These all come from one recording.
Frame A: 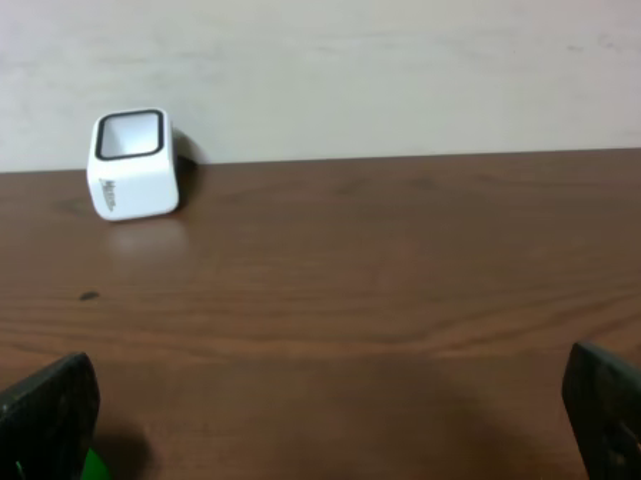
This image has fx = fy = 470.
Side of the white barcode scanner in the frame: left.
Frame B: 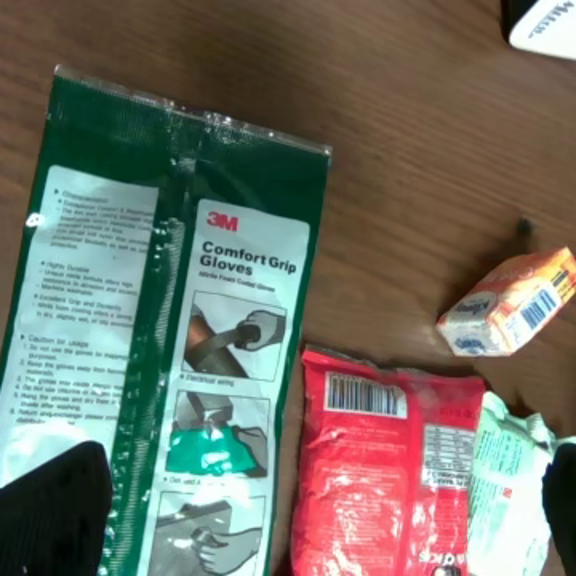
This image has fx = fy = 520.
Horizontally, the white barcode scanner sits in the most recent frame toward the right.
